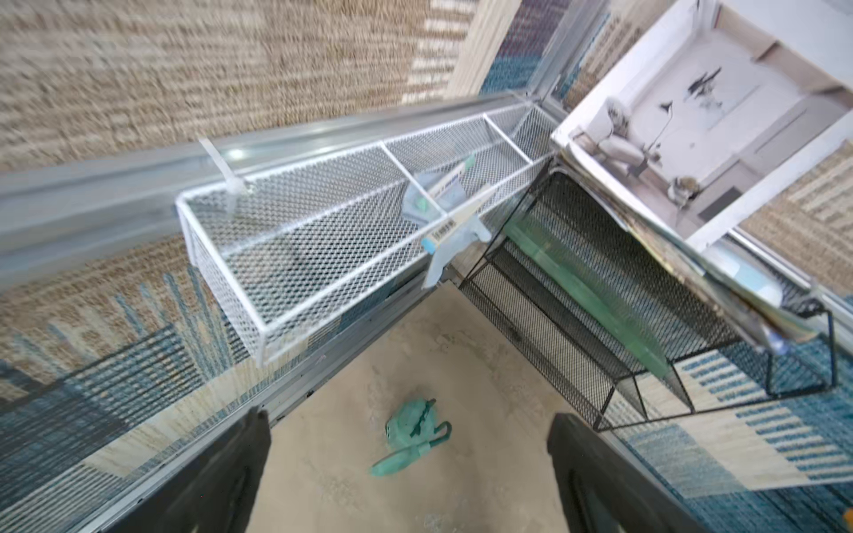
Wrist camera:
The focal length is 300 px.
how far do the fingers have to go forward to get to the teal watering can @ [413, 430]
About 7.8in along the axis.
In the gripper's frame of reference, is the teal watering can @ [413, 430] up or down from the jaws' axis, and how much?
Move 11.3in down.
